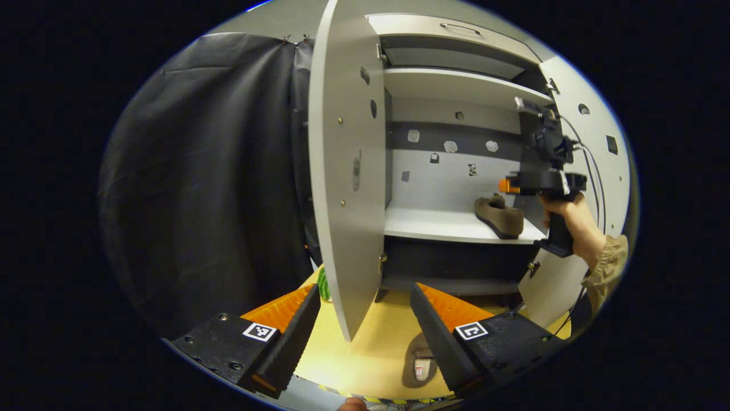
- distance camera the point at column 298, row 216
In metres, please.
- 0.787 m
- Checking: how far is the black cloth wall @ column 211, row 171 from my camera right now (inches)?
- 15.1 in
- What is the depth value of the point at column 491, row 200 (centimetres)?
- 40.6 cm
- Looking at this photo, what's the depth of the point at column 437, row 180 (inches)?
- 24.2 in
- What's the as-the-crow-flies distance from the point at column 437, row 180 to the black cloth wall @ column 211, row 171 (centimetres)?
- 75.3 cm
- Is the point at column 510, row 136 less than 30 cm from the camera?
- nope
